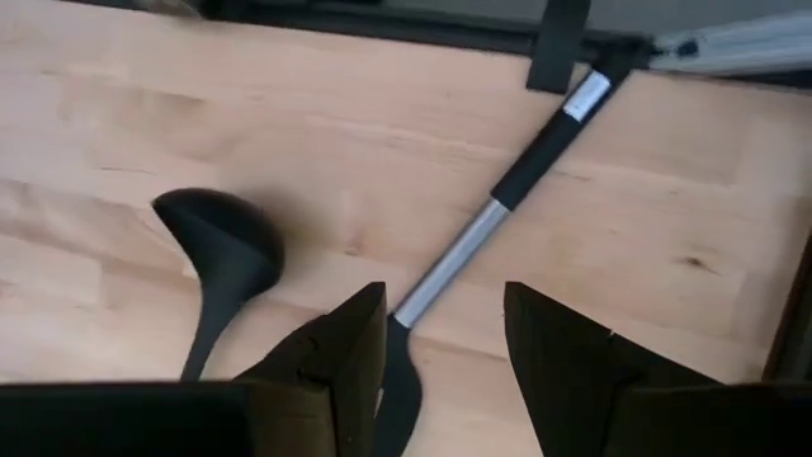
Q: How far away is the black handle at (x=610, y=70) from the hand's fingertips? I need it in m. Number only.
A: 0.211
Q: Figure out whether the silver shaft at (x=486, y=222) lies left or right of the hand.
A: right
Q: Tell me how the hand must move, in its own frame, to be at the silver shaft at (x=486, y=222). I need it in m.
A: right 0.039; down 0.030; forward 0.155
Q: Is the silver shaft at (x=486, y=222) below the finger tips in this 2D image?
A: No
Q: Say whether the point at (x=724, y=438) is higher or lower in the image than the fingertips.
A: Lower
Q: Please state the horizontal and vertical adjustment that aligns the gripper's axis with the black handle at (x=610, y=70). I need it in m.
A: right 0.111; up 0.063
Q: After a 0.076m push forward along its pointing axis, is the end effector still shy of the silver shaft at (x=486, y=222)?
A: Yes
